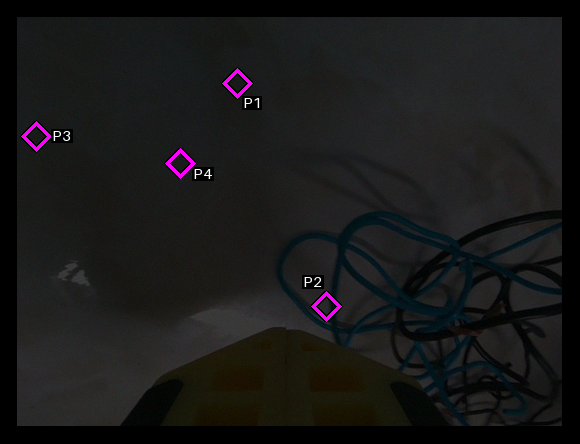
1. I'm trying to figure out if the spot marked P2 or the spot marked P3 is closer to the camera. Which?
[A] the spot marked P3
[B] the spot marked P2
A
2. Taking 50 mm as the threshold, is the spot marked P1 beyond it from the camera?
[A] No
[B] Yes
B
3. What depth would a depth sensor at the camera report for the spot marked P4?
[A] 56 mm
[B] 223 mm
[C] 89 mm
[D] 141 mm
C
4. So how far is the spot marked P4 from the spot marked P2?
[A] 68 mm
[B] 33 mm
A
